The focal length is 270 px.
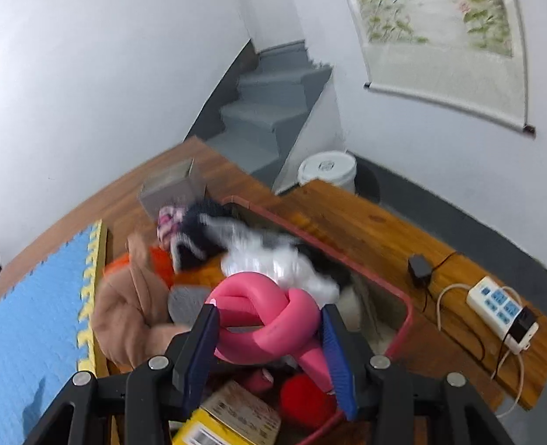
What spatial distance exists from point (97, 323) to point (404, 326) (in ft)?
0.644

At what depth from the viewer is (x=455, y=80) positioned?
681 mm

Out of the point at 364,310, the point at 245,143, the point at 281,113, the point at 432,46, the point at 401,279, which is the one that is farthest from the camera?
the point at 245,143

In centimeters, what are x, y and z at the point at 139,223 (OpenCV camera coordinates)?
(-26.2, -0.1, 48.0)

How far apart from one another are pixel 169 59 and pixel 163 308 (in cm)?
205.9

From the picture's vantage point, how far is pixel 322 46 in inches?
47.69

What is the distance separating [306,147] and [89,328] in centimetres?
138.4

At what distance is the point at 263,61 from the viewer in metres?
1.880

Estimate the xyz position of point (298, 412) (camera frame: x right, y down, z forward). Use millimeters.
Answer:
(16, 117, 136)

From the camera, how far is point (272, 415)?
142 millimetres

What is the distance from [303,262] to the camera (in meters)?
0.160

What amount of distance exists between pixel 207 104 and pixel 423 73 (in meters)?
1.610

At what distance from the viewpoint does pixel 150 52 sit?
1.524 m

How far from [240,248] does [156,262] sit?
9.2 centimetres

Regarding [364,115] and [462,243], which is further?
[364,115]

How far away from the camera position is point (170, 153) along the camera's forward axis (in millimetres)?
801

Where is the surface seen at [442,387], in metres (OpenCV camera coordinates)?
(0.054, 0.050, 0.060)

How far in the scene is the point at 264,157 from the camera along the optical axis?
1.500m

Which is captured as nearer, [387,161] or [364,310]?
[364,310]

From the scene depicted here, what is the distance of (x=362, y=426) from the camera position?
0.472ft

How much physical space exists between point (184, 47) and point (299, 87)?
105.7 cm

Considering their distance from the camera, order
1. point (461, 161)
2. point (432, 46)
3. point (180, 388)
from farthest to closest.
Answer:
point (461, 161) → point (432, 46) → point (180, 388)
